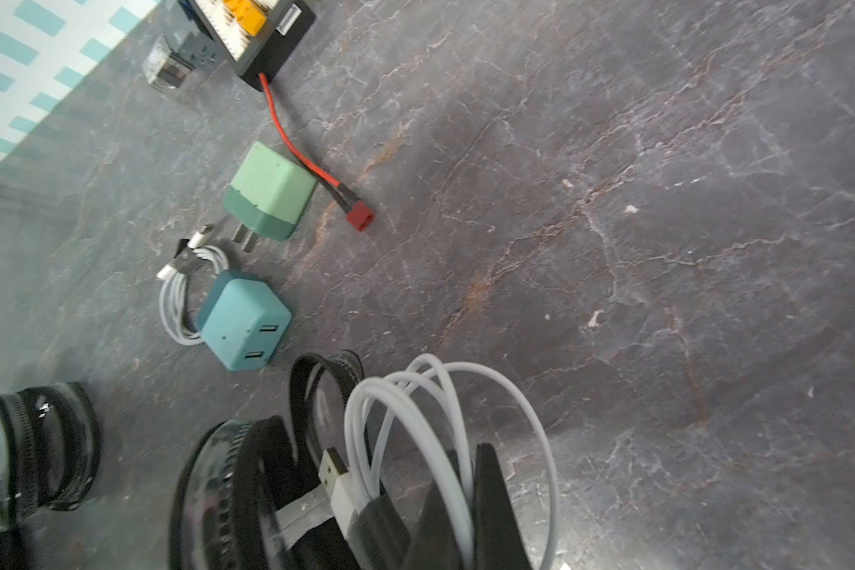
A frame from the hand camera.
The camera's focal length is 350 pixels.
Seen from the camera, the green adapter at pixel column 271, row 187 lies at a depth of 0.205m.
In reality, the teal adapter at pixel column 244, row 318 is 0.048m wide.
The camera's distance to the teal adapter at pixel column 244, row 318 comes out to 0.198m.
